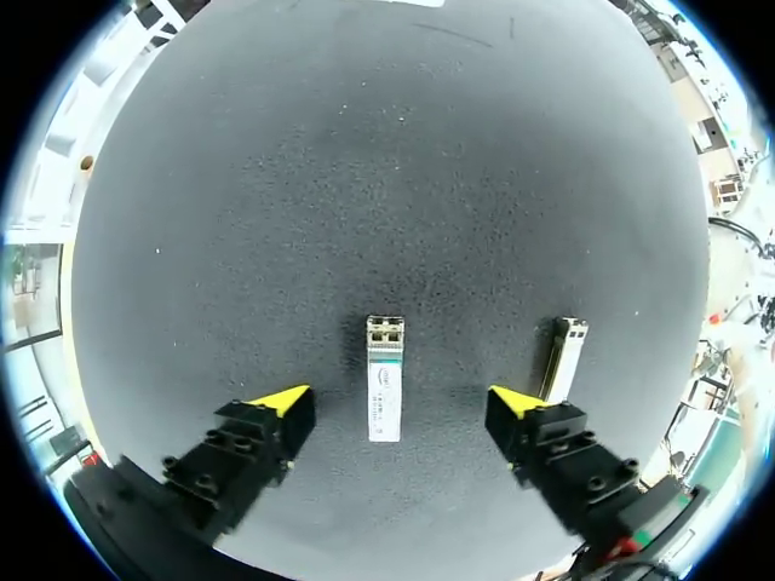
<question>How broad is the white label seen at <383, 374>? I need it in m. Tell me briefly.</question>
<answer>Side to side, the width of the white label seen at <383, 374> is about 0.014 m.</answer>
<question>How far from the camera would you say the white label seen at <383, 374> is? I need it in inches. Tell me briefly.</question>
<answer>The estimated depth of the white label seen at <383, 374> from the camera is 3.8 in.</answer>
